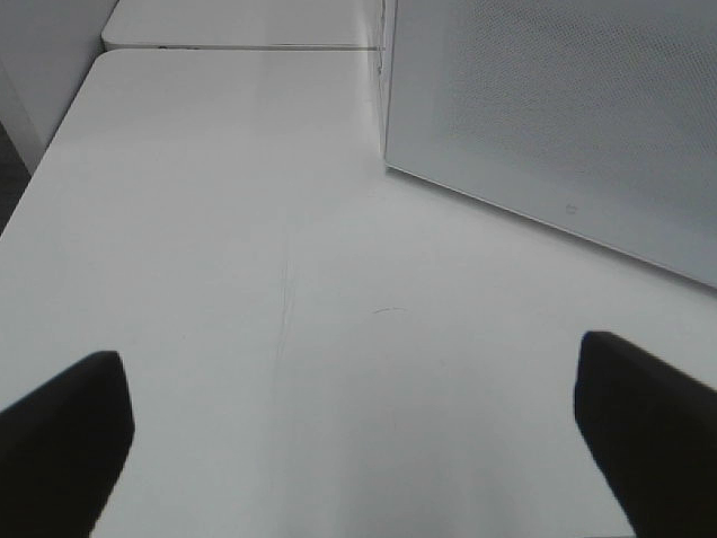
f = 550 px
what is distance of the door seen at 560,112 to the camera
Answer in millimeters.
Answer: ~392 mm
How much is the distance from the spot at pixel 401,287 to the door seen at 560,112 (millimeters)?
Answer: ~178 mm
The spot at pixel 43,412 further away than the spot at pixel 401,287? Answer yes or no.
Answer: no
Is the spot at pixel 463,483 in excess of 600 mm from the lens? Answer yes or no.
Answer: no
